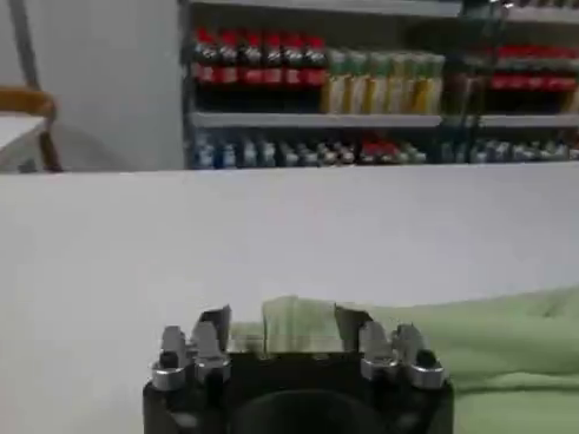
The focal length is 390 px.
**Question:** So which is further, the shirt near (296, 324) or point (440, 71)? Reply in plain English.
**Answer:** Measured from the camera, the farther of the shirt near (296, 324) and point (440, 71) is point (440, 71).

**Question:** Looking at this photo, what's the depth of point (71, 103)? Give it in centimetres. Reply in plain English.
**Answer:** The depth of point (71, 103) is 164.1cm.

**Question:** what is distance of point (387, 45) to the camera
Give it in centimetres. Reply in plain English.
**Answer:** The distance between the lens and point (387, 45) is 166.6cm.

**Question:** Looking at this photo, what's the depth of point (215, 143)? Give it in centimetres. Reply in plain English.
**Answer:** The camera sees point (215, 143) at a depth of 146.5cm.

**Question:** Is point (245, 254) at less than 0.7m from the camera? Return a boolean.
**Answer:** True

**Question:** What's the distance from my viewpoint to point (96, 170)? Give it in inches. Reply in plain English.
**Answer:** Point (96, 170) appears at a camera distance of 70.6in.

